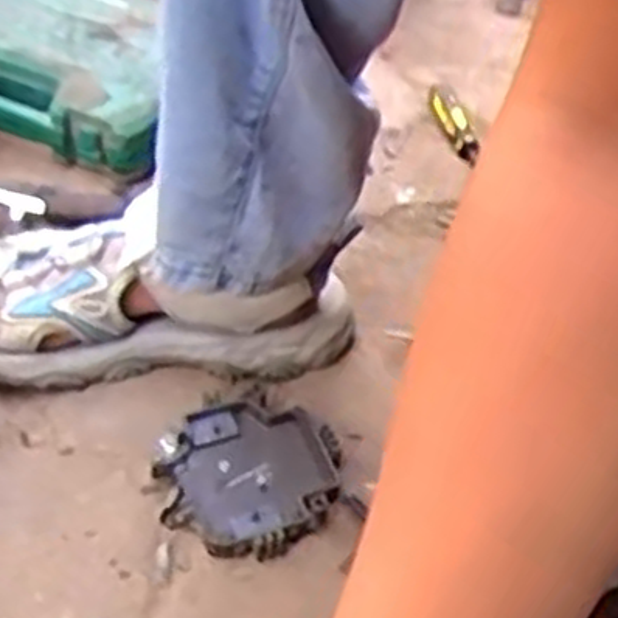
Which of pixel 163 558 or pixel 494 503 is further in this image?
pixel 163 558

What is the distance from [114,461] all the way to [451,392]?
0.382 metres

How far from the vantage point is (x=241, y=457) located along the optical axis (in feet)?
2.011

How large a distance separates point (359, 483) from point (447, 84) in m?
0.432

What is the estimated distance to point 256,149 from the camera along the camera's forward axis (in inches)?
20.51

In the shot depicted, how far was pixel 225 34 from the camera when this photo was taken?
1.537ft

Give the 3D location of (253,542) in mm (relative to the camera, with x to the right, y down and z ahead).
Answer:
(-29, 123, 567)

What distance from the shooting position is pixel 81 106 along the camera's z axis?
78.6cm

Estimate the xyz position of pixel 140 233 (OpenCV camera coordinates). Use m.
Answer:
(-0.097, -0.044, 0.614)

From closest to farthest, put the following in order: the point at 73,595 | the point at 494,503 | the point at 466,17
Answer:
the point at 494,503 → the point at 73,595 → the point at 466,17

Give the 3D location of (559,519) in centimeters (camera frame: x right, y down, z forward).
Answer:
(6.2, 5.2, 26.2)

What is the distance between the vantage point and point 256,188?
0.531 metres

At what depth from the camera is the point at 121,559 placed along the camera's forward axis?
0.568 metres

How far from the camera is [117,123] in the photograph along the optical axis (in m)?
0.758

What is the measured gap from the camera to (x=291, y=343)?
0.651 m

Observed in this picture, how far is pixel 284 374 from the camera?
67.0 centimetres

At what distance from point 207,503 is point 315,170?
19.1cm

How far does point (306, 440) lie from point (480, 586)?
14.21 inches

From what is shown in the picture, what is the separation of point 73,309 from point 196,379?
3.31 inches

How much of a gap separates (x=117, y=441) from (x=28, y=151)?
27.8cm

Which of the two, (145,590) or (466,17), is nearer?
(145,590)

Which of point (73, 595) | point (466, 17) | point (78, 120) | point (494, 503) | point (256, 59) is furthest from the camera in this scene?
point (466, 17)

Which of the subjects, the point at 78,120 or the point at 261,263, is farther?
the point at 78,120
